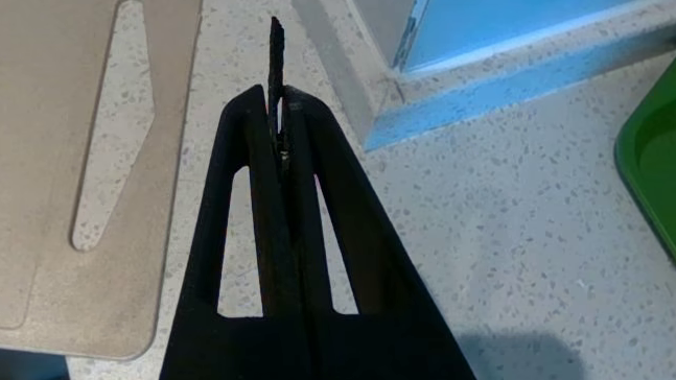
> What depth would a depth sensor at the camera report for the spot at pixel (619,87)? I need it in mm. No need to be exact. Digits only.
399
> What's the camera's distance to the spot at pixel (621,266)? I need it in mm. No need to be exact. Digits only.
359
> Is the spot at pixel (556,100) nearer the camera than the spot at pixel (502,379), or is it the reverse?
spot at pixel (502,379)
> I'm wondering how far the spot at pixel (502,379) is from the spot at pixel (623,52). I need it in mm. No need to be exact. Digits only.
181
